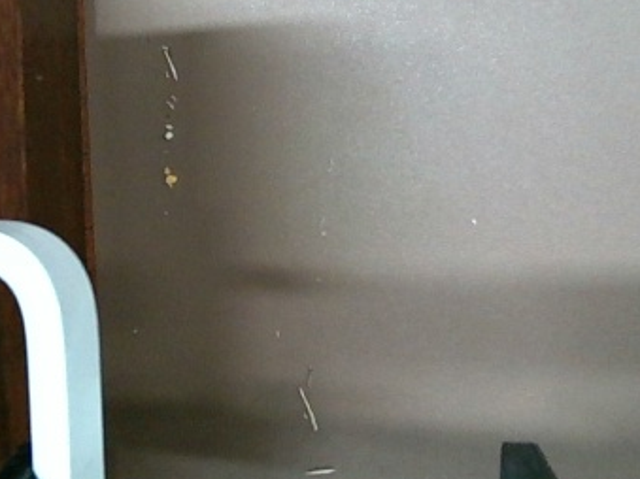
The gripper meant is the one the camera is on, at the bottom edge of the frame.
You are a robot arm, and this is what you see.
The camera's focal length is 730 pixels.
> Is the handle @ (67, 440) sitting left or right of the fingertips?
left
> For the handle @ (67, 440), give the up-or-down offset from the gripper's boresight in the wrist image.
19 mm up
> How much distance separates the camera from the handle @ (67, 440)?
131 mm
